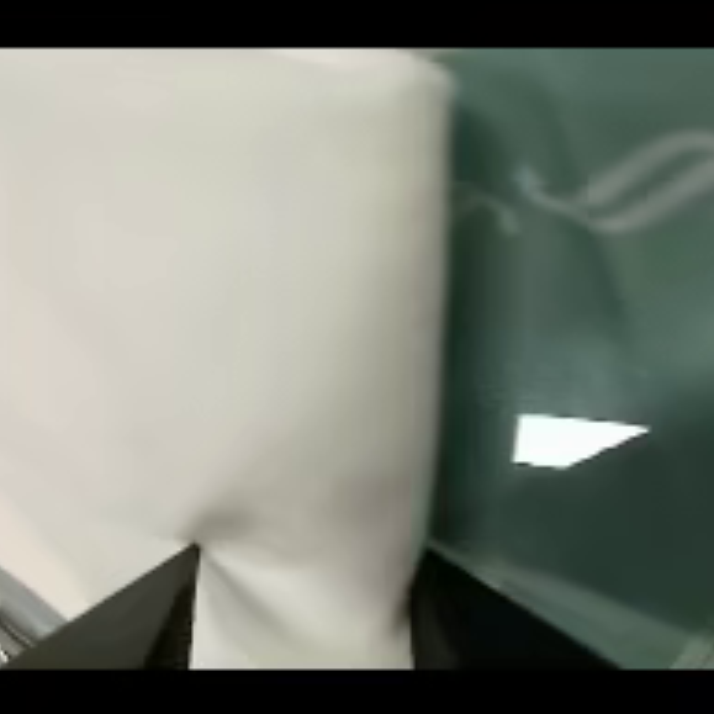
What's the length of the vector from the point at x=582, y=349 to the point at x=98, y=623 in cm?
Answer: 9.1 centimeters
Distance of the point at x=482, y=601 from the lens in cm?
Answer: 15.5 centimeters
What depth does the camera see the point at x=582, y=349 at in cm?
Answer: 12.2 centimeters
Judging from the image, how far is the point at x=482, y=601 from the point at x=127, y=638 in cm?
Answer: 6.4 centimeters
How far does the camera sit from the point at x=98, y=623 in cm?
Answer: 14.0 centimeters
